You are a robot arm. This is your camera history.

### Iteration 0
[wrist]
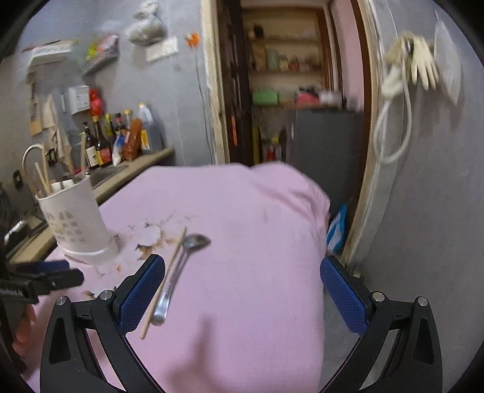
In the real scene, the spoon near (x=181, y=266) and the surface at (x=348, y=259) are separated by 107.5 cm, point to point.
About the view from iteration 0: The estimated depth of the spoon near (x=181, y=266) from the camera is 22.0 cm.
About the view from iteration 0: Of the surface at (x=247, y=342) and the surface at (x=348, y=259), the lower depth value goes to the surface at (x=247, y=342).

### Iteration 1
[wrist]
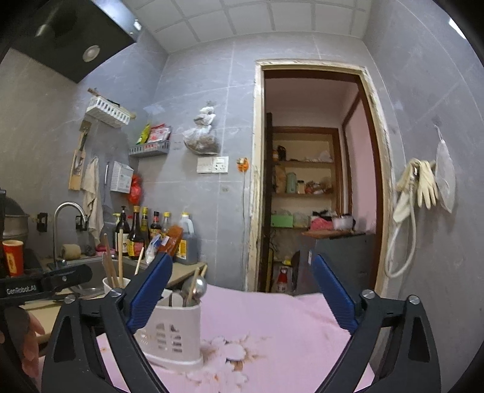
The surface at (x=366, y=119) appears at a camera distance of 88.1 cm.
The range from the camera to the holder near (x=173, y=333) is 20.1 cm.
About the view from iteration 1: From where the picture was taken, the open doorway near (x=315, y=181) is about 209.9 cm away.

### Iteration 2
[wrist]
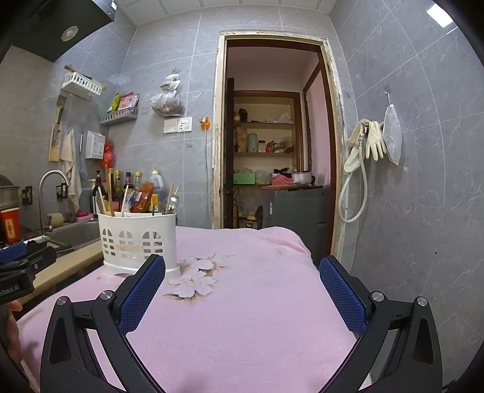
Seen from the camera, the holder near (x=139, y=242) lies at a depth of 30.3 cm.
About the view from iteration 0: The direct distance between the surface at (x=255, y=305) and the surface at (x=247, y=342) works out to 4.1 cm.
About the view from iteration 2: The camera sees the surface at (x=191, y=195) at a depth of 99.0 cm.
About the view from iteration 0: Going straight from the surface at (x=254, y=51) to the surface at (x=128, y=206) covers 197.7 cm.
